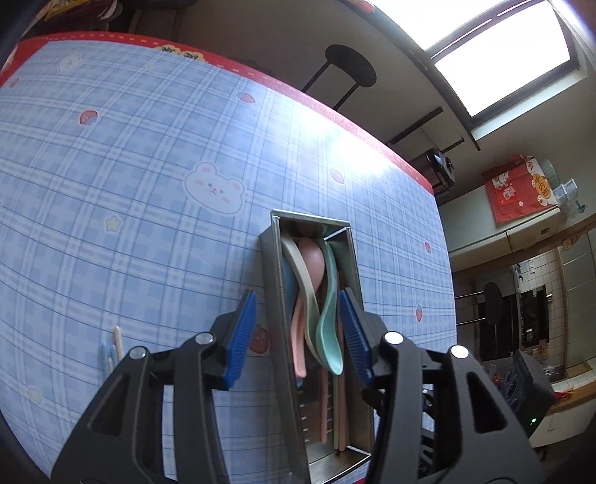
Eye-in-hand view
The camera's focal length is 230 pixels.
the surface at (x=194, y=140) depth (from camera) ... 22.0 centimetres.
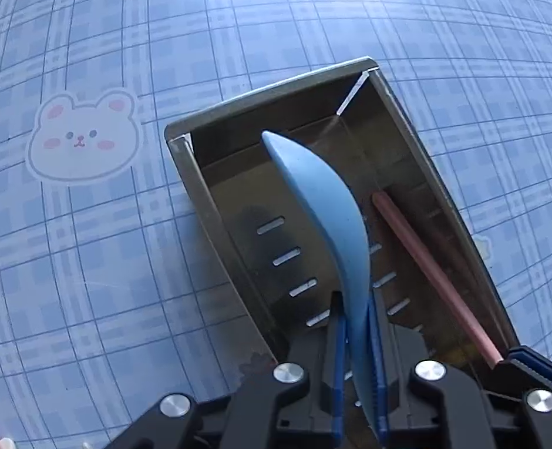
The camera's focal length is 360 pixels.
the surface at (x=282, y=284) depth (from camera) ... 16.5 centimetres.
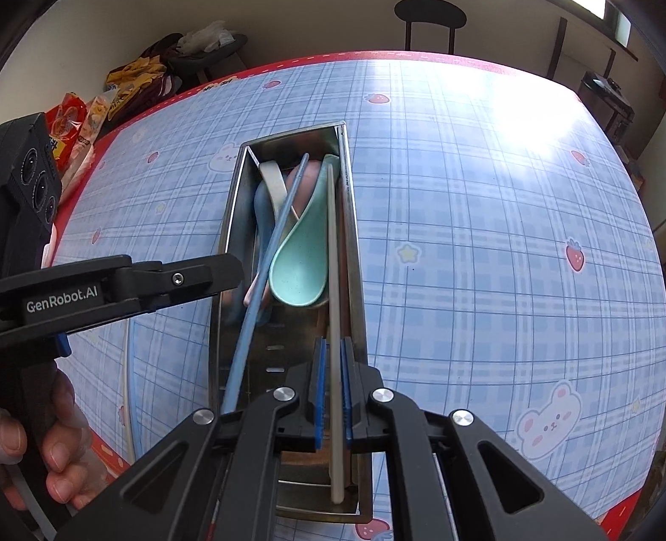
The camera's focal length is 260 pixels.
the surface at (x=314, y=86) depth (from camera) ... 30.0 centimetres.
